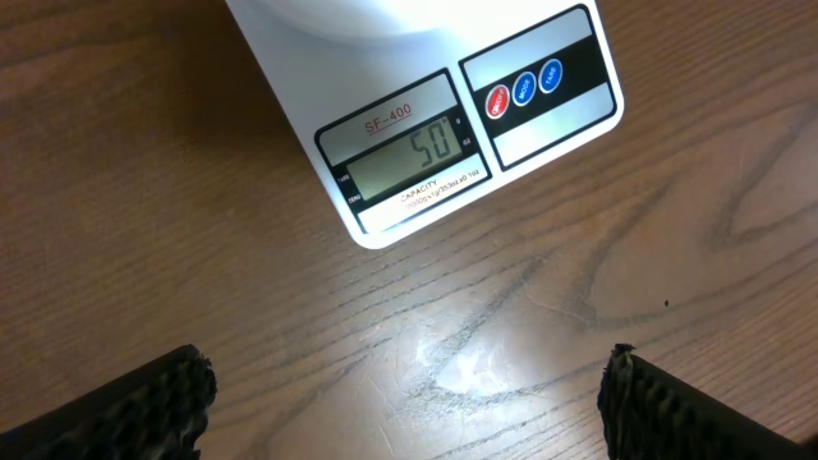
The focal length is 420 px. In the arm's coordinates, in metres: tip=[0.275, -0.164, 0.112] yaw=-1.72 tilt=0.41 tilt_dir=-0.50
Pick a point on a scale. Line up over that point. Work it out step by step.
Scale: pixel (435, 128)
Where the gripper would land: (376, 279)
Offset right in the image ≈ 0.025 m
Offset up in the image ≈ 0.074 m
Image right, in the arm's axes = (cos(yaw), sin(yaw)) = (cos(-1.72), sin(-1.72)) = (-0.149, -0.989)
Image up, in the arm's axes = (-sin(yaw), cos(yaw)) = (0.989, -0.149)
Move = offset right · image right + offset up · image up = 0.025 · (-0.149, -0.989) + 0.074 · (0.989, -0.149) = (0.069, -0.036) m
Target = tip + move = (0.275, -0.164) + (0.069, -0.036) = (0.344, -0.200) m
Distance to move = √(0.069² + (-0.036)²) = 0.078 m
Lined up before the move (within 0.02 m)? 0.078 ≥ 0.02, so no
